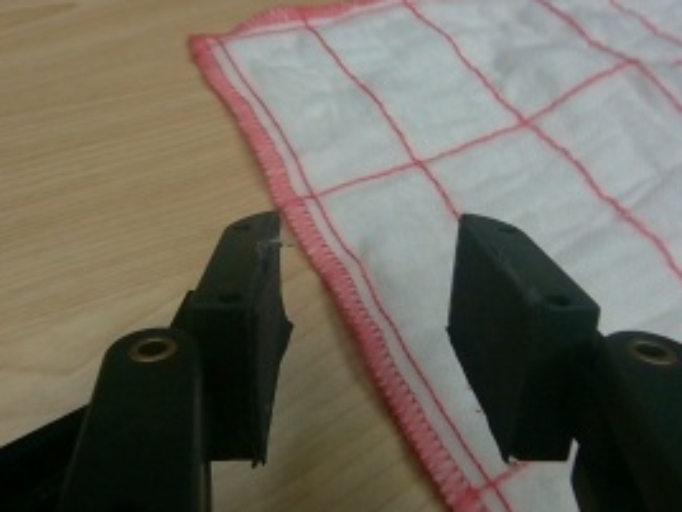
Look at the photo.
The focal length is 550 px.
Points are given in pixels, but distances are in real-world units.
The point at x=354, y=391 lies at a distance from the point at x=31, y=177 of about 12.2 centimetres.
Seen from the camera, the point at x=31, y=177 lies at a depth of 17.2 centimetres.
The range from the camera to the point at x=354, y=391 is 14.0 centimetres.
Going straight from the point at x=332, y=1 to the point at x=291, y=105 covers 6.9 centimetres.
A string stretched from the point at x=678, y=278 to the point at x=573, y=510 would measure 7.9 centimetres.
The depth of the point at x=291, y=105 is 19.7 centimetres.
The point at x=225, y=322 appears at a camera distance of 7.3 centimetres.
